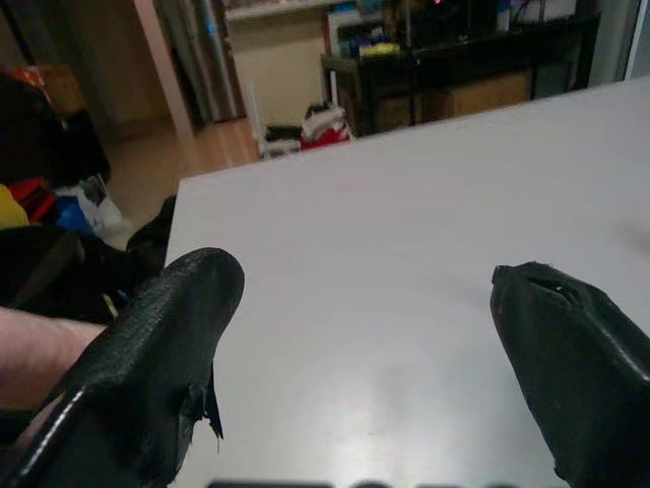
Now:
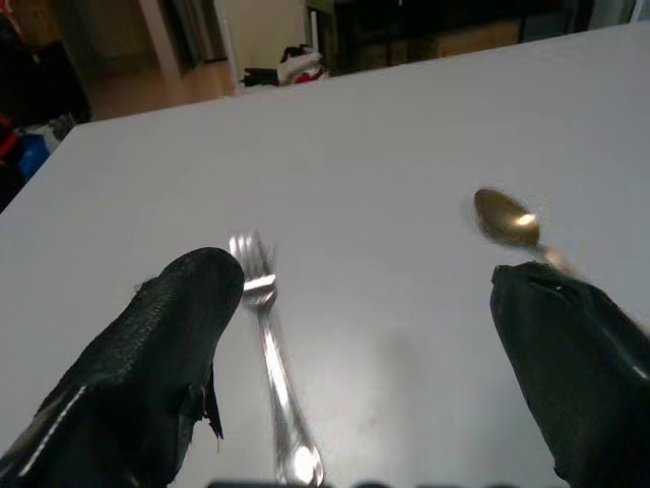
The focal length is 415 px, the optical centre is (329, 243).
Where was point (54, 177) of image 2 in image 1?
[188, 226]
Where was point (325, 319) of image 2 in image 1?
hidden
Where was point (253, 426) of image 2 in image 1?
hidden
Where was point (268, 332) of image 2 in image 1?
hidden
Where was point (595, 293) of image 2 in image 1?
on the gripper
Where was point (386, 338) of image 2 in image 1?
hidden
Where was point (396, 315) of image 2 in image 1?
hidden
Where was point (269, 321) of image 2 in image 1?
hidden
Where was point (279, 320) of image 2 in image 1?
hidden
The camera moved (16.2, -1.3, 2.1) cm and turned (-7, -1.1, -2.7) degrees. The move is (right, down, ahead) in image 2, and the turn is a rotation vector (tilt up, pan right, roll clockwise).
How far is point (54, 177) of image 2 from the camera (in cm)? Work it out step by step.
In image 1: (188, 226)
Lens distortion: small
Without the rotation = (188, 226) rotated by (7, 1.1, 2.7) degrees = (197, 168)
Shift in x = 197 - 54 = 143 px
Pixels from centre = 197 - 329 = -132 px
Depth = (focal length * move right - pixels from centre * move ahead) / shift = (415 * 16.2 - (-132) * 2.1) / 143 = (6723 - (-277.2)) / 143 = 7000.2 / 143 = 49.0 cm
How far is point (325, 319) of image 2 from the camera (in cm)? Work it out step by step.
In image 1: hidden, so can't triangulate
Depth: about 24.9 cm
